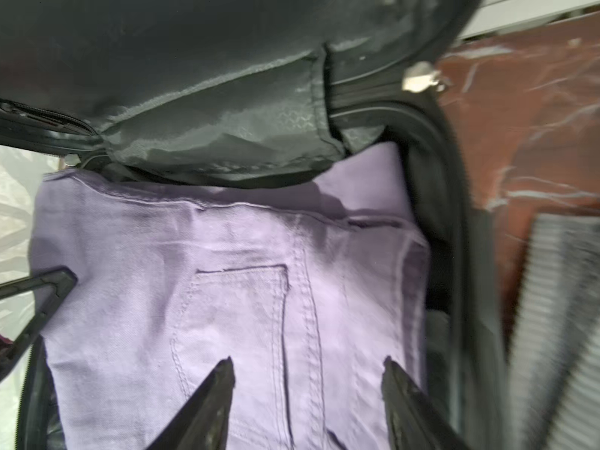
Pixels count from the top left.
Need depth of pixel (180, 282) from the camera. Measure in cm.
24.7 centimeters.
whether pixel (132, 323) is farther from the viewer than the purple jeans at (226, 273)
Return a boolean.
True
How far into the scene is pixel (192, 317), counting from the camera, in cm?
23.2 centimeters.
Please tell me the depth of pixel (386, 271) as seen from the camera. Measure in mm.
118 millimeters.
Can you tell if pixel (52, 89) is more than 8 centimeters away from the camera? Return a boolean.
True
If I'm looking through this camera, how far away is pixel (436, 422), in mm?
64 millimeters.
